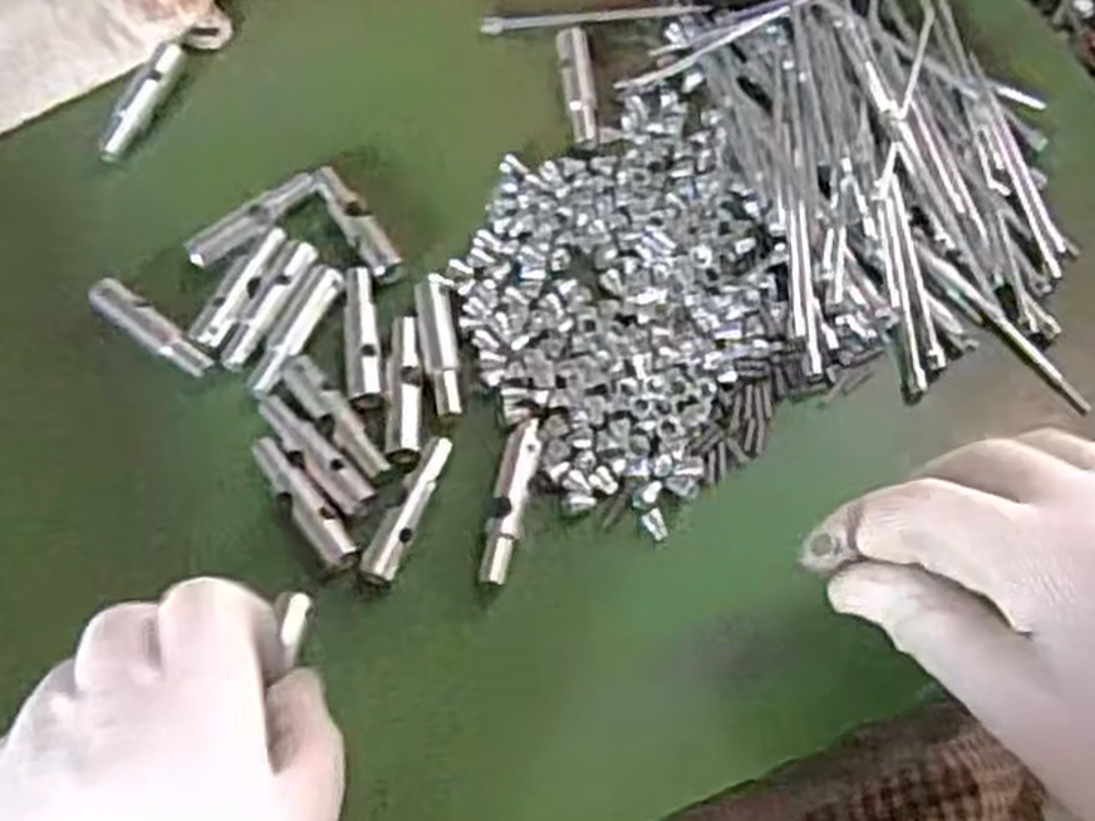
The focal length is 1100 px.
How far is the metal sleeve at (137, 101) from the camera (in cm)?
41.1
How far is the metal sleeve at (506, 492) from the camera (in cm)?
35.3
